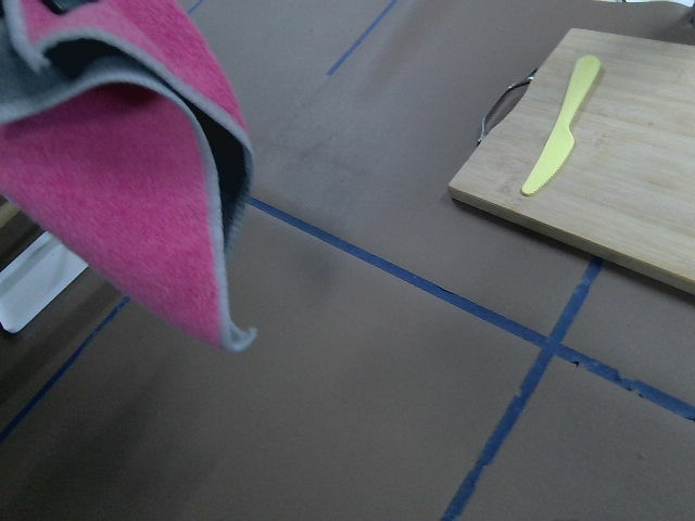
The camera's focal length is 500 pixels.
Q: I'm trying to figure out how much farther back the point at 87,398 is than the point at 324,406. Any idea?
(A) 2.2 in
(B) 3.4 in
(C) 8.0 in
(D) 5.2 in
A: (B) 3.4 in
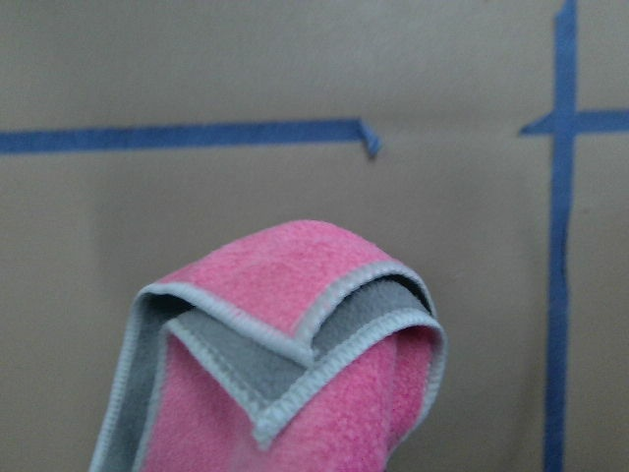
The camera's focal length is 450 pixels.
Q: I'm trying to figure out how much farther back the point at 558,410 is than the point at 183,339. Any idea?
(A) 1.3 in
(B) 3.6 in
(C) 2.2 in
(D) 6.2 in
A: (C) 2.2 in
